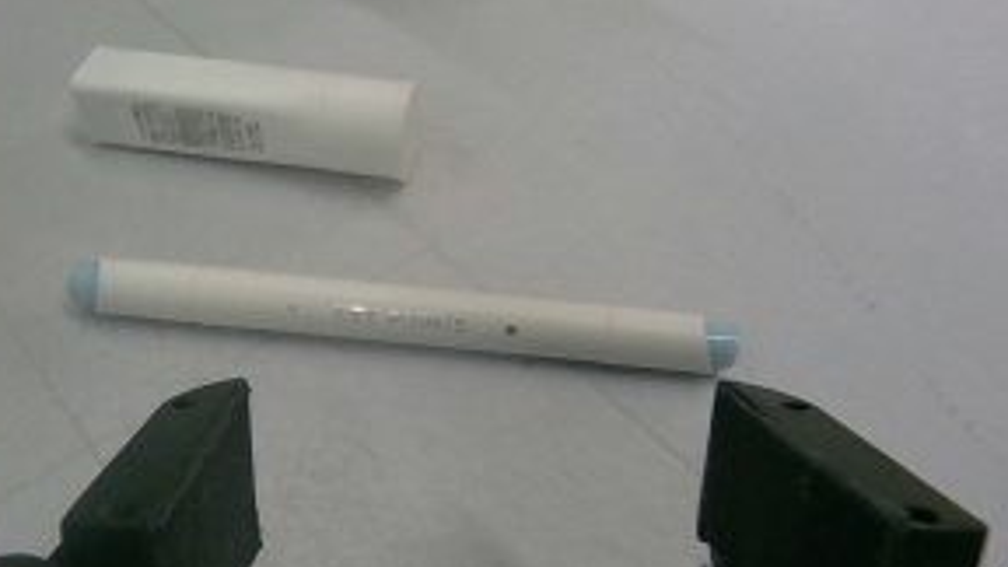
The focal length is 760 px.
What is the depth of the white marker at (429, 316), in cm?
16.6
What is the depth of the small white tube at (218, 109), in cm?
19.7
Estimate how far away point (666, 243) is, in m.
0.19
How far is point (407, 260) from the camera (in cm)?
18.7
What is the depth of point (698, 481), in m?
0.16
